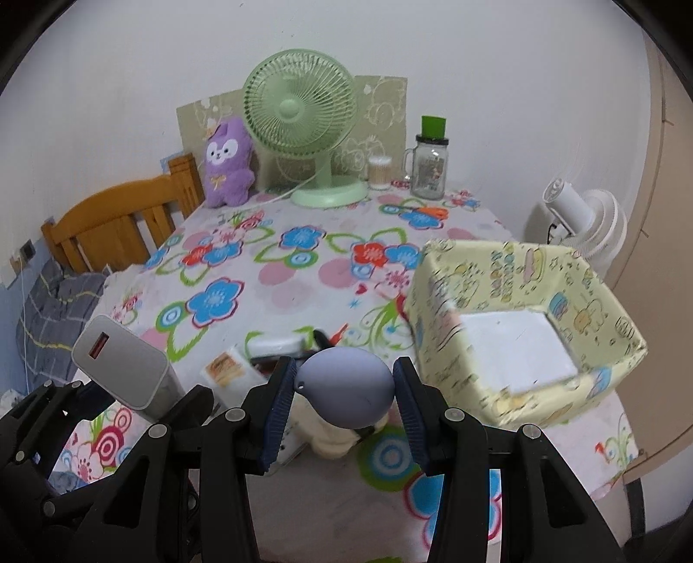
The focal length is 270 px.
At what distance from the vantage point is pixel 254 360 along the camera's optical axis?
221 millimetres

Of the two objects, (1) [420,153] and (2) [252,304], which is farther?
(1) [420,153]

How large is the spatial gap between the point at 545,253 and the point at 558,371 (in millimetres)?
124

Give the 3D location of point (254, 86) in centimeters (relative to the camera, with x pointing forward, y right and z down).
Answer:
(33.7, -15.6, -36.6)

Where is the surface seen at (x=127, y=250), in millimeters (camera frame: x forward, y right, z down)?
(710, -776, -165)

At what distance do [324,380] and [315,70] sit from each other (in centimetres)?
44.4

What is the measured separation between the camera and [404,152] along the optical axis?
597 mm

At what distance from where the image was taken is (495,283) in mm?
240

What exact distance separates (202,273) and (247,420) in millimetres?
362

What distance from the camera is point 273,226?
469 mm

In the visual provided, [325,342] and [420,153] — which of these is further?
[420,153]

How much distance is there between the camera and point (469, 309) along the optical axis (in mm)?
263

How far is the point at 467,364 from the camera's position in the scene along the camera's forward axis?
0.432 ft

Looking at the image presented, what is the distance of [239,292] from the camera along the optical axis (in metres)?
0.332

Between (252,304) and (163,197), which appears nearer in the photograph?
(252,304)

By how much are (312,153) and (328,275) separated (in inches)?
10.01

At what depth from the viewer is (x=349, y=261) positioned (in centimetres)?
37.3
